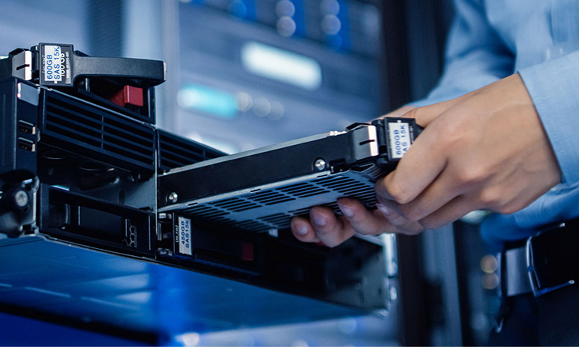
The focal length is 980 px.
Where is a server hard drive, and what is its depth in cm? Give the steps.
Pixel: (288, 177)
Opposite edges: (161, 207), (418, 133)
Size in pixels = sqrt((418 - 161)^2 + (207 - 133)^2) = 267 px
Real size: about 15.5 cm
Distance from the camera = focal length * real size / size in pixels = 980 * 15.5 / 267 = 56.9 cm
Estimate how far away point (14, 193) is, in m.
0.51
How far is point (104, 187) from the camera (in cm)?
62.9
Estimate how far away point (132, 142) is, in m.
0.60
